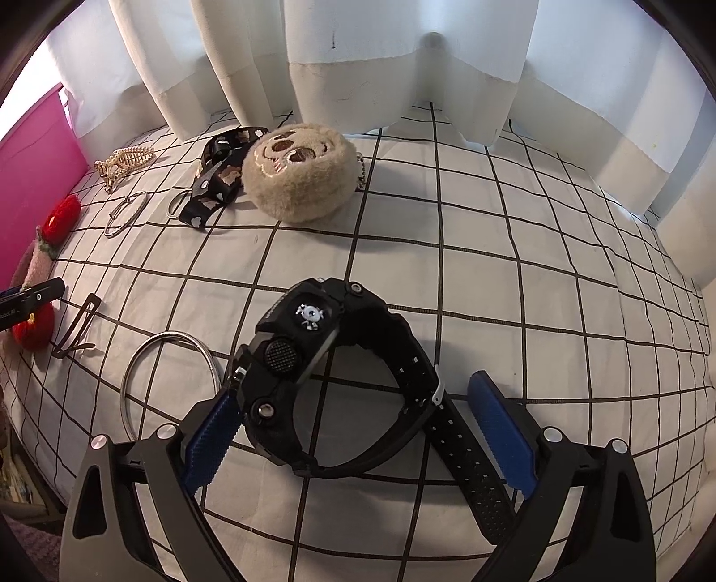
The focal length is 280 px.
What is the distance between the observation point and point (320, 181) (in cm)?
12.2

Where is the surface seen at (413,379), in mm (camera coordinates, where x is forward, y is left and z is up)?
(103, -21, -29)

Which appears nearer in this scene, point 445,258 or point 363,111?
point 445,258

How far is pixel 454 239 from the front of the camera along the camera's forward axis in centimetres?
14.9

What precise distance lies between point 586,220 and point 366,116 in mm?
201

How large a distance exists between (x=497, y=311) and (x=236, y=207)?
17.2 cm

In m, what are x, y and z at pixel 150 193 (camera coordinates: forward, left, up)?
(0.180, 0.190, 0.102)

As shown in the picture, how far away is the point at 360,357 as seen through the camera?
121 mm

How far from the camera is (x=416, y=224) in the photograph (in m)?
0.154

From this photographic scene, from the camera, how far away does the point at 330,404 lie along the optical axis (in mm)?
112

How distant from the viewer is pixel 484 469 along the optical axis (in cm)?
8.7

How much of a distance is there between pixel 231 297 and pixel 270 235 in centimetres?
4.3

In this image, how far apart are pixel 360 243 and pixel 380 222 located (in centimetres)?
1.9

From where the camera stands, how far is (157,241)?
0.153 meters

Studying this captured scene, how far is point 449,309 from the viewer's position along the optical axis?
0.131 metres

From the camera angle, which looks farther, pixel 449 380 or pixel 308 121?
pixel 308 121
